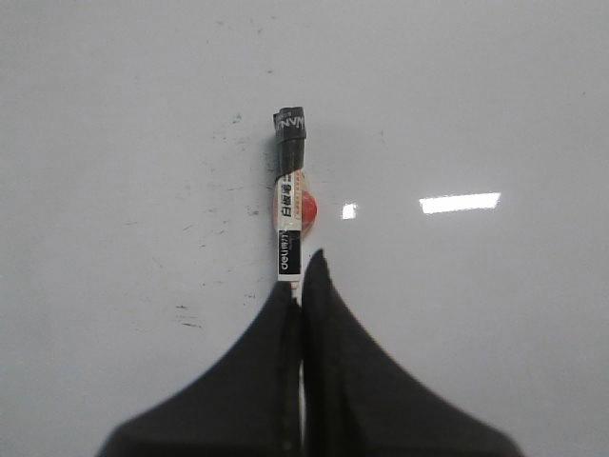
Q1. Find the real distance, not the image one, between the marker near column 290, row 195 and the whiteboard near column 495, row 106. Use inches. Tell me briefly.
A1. Looks like 6.2 inches.

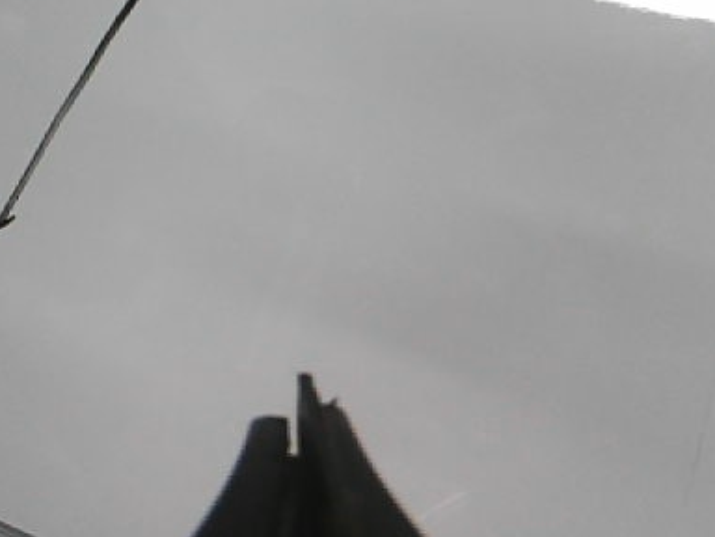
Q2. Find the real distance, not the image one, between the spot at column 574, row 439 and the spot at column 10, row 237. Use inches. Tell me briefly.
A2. Looks like 9.8 inches.

